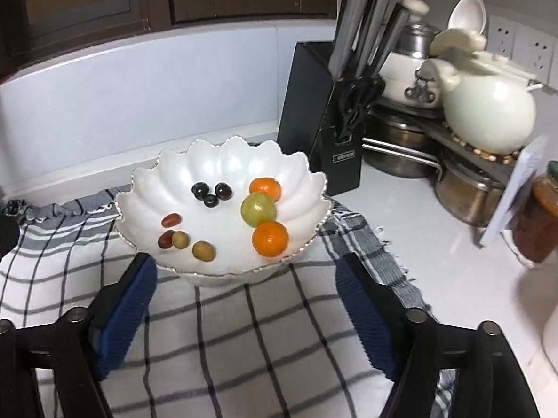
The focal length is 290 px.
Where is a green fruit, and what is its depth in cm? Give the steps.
Position in the image: (257, 210)
Endpoints: (241, 214), (274, 203)
Size in the image = √((274 - 241)² + (214 - 203)²) = 35 px
Actual size ≈ 4.7 cm
Distance from the camera = focal length · actual size / size in the image = 290 · 4.7 / 35 = 38.9 cm
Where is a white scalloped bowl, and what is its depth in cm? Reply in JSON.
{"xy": [298, 182], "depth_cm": 42.4}
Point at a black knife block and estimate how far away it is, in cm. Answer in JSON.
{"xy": [329, 121], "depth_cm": 39.1}
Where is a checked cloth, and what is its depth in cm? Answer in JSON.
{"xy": [251, 360], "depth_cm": 24.7}
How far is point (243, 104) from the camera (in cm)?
53.1
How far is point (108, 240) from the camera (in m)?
0.395
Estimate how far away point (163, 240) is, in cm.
36.7
